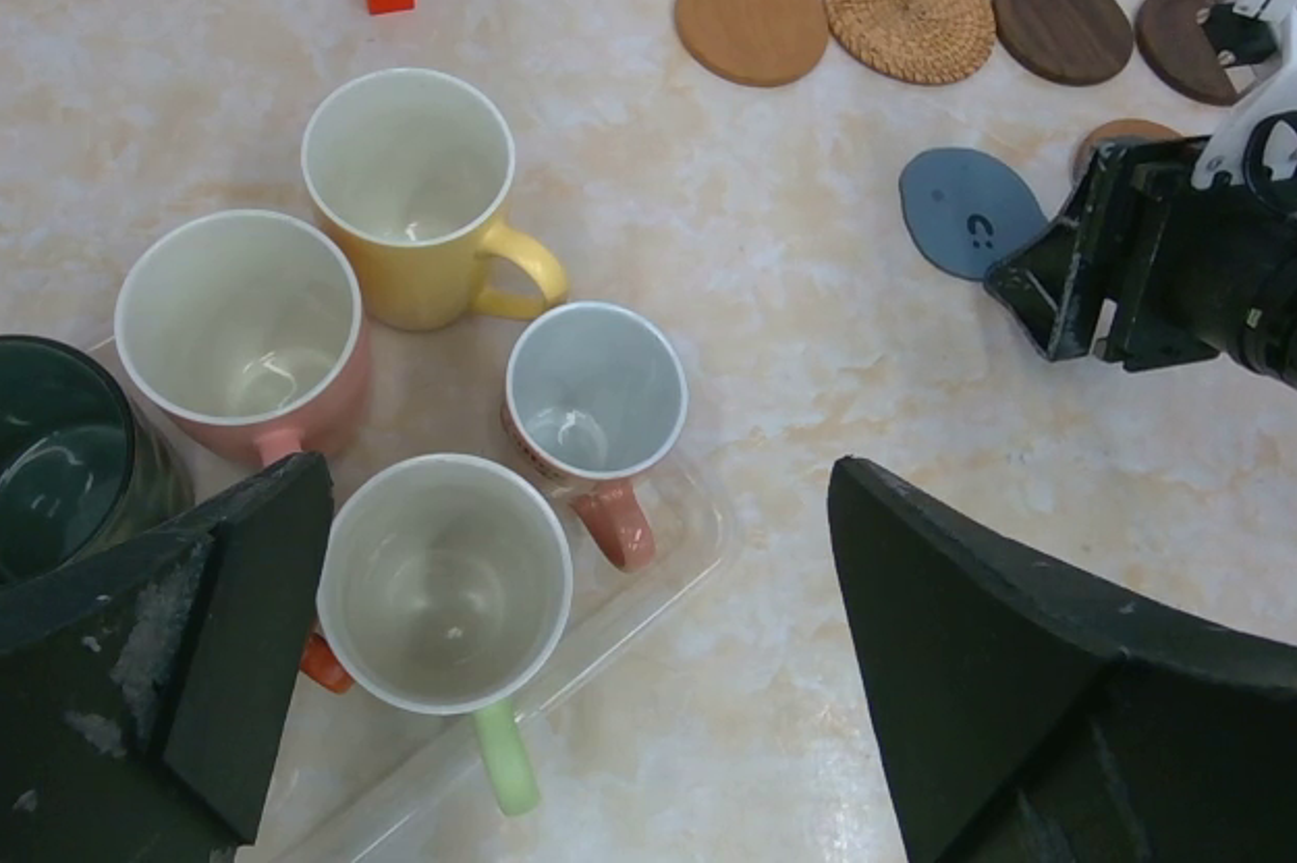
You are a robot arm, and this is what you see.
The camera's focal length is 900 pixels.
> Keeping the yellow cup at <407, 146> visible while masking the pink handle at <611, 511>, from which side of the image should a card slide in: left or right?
right
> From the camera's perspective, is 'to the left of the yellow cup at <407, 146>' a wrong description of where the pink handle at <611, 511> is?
yes
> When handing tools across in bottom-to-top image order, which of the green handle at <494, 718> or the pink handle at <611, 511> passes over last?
the pink handle
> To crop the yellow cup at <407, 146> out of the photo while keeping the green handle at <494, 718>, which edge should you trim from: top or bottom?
top
